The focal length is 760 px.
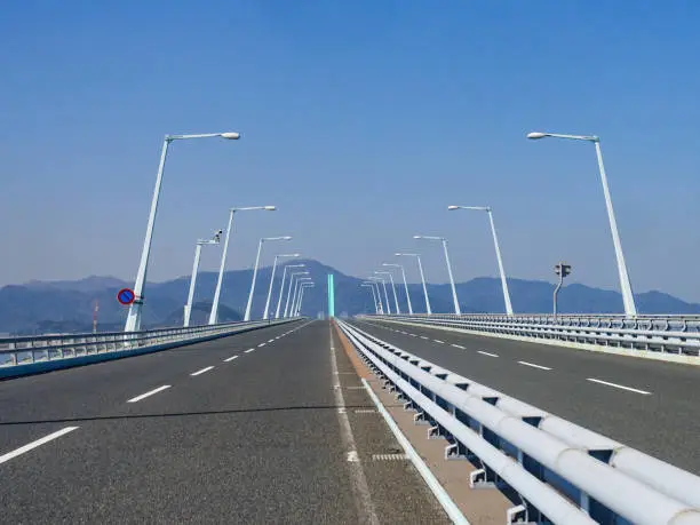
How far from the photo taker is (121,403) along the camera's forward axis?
1209 centimetres

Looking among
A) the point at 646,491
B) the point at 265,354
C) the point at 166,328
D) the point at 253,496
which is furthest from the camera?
the point at 166,328

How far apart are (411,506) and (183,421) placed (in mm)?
5178

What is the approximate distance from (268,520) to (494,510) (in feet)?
4.94

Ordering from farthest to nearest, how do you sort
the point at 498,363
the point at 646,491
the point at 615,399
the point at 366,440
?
the point at 498,363 → the point at 615,399 → the point at 366,440 → the point at 646,491

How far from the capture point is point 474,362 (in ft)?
68.7

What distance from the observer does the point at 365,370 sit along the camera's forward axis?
60.8 feet

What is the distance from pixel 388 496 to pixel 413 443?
78.8 inches

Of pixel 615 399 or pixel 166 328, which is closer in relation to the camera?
pixel 615 399

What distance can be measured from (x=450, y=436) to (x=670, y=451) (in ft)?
6.92

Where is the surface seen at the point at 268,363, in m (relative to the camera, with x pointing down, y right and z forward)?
(2.92, -2.37, 21.94)

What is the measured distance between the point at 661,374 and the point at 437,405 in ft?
35.6

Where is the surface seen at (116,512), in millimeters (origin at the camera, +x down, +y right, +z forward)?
(1761, -1645, 5312)

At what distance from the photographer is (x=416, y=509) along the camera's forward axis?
535 cm

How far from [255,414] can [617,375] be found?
9.26 metres

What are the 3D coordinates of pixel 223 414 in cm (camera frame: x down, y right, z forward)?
(213, -177, 1057)

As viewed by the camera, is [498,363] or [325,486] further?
[498,363]

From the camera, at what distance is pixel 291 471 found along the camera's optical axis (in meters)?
6.69

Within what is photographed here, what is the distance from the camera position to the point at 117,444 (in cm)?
814

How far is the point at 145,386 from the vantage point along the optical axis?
50.0 ft

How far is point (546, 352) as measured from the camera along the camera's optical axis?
85.9ft

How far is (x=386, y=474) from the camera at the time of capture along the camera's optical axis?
658 centimetres

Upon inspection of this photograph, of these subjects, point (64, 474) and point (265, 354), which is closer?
point (64, 474)
